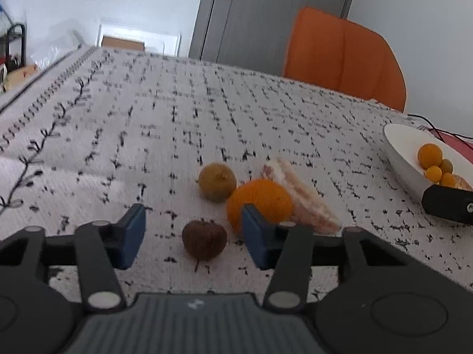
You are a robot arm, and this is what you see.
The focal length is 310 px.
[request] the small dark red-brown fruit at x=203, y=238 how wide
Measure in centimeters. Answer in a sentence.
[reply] To fit around the small dark red-brown fruit at x=203, y=238, the fingers should spread 2.6 cm.
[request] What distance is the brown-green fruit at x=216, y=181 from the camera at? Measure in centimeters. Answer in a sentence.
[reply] The depth at the brown-green fruit at x=216, y=181 is 21.4 cm.
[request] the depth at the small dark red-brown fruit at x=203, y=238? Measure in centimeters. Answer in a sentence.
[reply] Along the camera's viewing axis, the small dark red-brown fruit at x=203, y=238 is 16.4 cm out.
